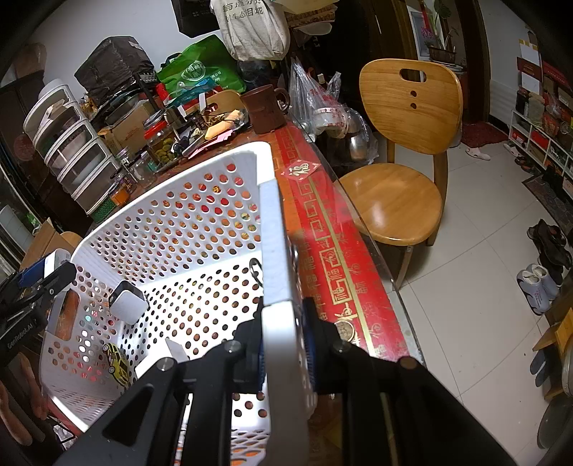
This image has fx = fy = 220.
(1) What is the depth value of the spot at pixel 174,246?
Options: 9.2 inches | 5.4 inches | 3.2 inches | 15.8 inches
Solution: 9.2 inches
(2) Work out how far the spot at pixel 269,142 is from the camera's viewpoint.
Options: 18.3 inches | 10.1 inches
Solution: 18.3 inches
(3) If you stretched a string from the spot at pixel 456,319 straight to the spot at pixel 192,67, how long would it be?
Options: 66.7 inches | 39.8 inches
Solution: 66.7 inches
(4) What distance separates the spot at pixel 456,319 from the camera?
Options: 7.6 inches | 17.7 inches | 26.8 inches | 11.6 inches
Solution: 26.8 inches
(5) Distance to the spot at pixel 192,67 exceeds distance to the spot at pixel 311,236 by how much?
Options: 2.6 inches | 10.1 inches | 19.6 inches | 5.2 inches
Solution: 19.6 inches
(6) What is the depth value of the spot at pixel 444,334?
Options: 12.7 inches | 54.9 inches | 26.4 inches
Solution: 26.4 inches
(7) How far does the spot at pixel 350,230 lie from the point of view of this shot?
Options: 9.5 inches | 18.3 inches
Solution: 9.5 inches
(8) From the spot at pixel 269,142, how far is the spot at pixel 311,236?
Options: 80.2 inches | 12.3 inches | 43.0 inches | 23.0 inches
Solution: 12.3 inches
